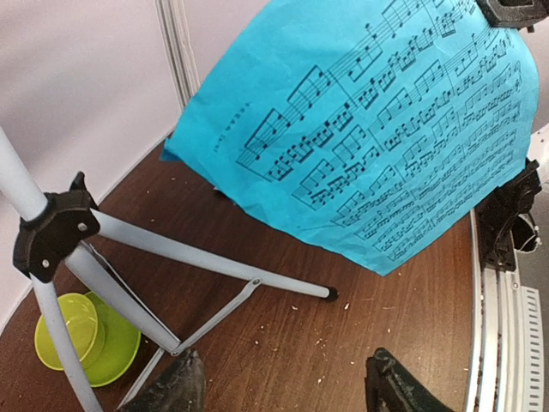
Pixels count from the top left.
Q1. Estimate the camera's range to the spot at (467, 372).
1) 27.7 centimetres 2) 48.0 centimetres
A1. 1)

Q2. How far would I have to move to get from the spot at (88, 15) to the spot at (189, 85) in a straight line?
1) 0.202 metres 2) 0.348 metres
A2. 2)

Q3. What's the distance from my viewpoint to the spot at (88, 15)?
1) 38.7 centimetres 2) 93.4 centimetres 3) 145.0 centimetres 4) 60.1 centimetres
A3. 1)

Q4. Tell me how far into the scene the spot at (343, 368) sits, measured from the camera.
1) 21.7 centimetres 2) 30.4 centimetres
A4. 2)

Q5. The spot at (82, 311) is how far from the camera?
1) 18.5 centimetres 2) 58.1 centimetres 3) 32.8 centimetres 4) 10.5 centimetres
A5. 3)

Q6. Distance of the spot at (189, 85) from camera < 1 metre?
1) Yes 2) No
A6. 1)

